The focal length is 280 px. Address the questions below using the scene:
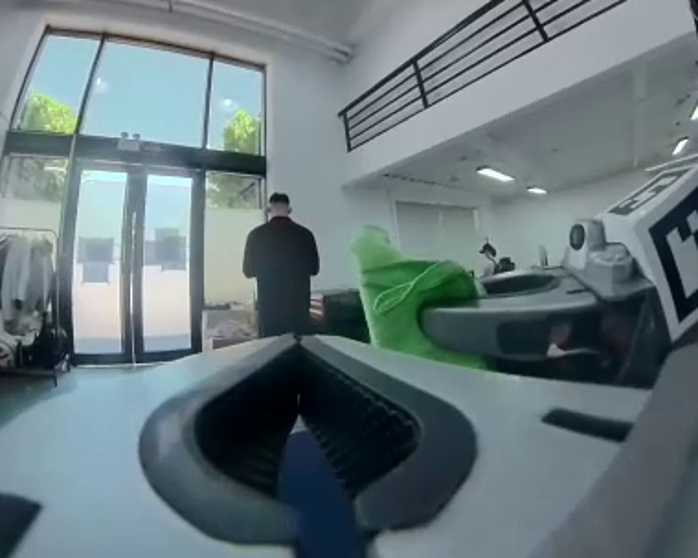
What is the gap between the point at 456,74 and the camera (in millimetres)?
2567

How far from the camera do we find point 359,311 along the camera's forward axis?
128.99 inches

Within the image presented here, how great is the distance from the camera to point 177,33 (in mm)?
2306

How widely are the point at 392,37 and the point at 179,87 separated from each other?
3.201 meters

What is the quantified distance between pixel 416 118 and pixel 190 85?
123.26 inches

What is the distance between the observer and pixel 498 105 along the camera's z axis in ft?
7.247

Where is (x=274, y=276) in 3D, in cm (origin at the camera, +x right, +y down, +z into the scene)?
(-49.8, -0.7, 185.2)

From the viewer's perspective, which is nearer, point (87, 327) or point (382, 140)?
point (87, 327)

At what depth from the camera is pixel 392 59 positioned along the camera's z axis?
10.350 ft

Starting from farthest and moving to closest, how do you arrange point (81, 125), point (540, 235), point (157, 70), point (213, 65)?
point (540, 235) → point (213, 65) → point (157, 70) → point (81, 125)

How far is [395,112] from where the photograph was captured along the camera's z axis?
3243 mm

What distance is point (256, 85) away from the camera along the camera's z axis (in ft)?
11.245

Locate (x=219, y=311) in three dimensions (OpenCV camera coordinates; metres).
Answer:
(-1.411, 0.410, 2.921)

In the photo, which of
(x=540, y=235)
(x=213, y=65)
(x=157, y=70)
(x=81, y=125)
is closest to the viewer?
(x=81, y=125)

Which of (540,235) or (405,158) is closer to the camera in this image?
(405,158)

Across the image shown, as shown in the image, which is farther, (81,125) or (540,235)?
(540,235)

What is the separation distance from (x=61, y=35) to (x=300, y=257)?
4409 mm

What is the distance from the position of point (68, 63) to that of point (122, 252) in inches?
104.85

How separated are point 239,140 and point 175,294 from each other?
2280 millimetres

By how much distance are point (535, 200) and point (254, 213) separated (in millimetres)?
6354

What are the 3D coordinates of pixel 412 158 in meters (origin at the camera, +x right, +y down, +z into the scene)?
(0.825, -1.432, 3.206)

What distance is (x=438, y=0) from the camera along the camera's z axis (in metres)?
2.388

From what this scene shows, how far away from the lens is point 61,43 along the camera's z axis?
1.461 m
